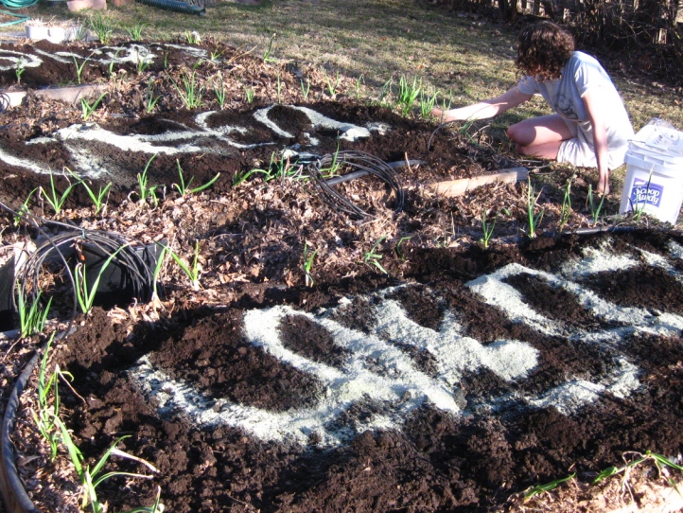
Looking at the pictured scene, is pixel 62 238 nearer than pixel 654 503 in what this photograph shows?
No

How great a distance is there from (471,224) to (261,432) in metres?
2.07

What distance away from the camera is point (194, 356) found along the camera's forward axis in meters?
3.09

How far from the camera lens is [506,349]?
126 inches

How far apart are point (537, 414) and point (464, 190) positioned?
2168mm

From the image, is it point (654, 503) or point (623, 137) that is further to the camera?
point (623, 137)

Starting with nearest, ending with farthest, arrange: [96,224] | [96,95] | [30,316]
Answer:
[30,316] < [96,224] < [96,95]

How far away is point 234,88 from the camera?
20.6 ft

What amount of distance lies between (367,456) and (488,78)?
5690mm

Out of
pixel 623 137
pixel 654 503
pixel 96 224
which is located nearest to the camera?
pixel 654 503

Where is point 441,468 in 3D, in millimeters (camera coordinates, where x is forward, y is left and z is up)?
(2597, -294, -624)

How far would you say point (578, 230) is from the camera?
4.29 m

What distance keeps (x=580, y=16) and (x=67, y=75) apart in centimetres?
549

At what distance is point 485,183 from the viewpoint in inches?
192

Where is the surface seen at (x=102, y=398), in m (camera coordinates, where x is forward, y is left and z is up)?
(2.85, 0.79, -0.47)

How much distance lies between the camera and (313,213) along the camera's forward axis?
14.2 feet

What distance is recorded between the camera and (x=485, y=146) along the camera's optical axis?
5.42 meters

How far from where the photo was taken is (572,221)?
14.8ft

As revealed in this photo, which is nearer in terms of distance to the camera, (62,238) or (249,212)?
(62,238)

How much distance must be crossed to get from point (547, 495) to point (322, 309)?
1.26 meters

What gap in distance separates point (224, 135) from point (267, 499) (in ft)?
10.7

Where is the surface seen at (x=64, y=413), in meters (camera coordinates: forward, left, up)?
(2.81, 0.90, -0.51)

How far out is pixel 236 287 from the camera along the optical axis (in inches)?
143
